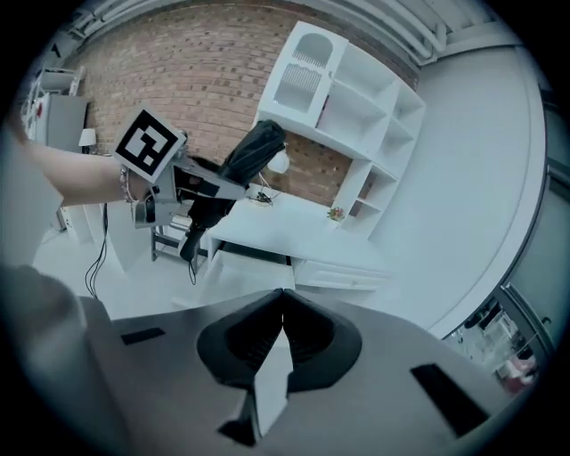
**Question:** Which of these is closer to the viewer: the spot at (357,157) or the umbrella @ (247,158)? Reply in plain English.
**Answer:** the umbrella @ (247,158)

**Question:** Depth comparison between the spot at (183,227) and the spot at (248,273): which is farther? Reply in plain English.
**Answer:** Looks like the spot at (183,227).

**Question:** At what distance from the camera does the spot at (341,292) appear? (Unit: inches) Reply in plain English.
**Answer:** That's 41.9 in.

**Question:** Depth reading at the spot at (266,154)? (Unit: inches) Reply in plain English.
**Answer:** Close to 8.2 in.

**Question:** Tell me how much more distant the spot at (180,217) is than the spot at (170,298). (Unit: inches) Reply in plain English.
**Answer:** Estimated 10.3 in.

